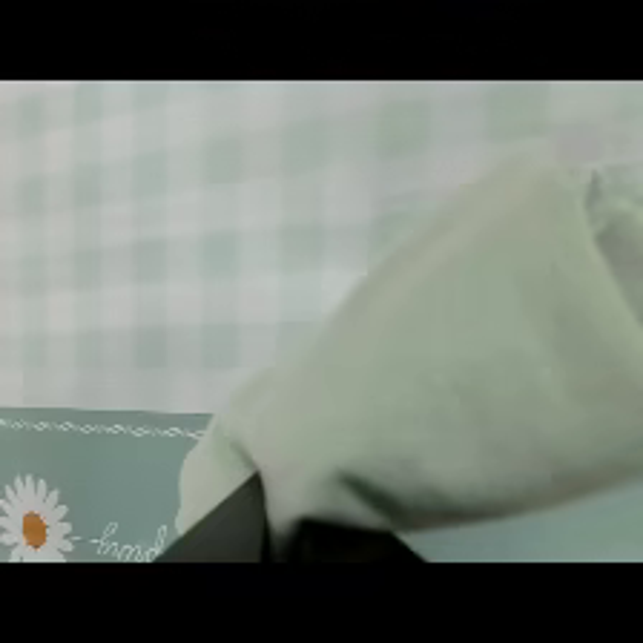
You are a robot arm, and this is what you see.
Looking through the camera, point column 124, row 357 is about 64.0 centimeters away.
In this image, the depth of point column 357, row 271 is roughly 50.9 centimeters.
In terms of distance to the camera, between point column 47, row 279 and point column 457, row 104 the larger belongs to point column 47, row 279.
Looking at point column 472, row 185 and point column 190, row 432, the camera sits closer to point column 472, row 185.
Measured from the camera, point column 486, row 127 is 45.2 centimeters away.
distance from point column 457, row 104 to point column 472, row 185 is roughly 5.7 centimeters
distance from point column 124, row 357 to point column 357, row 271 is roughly 25.7 centimeters
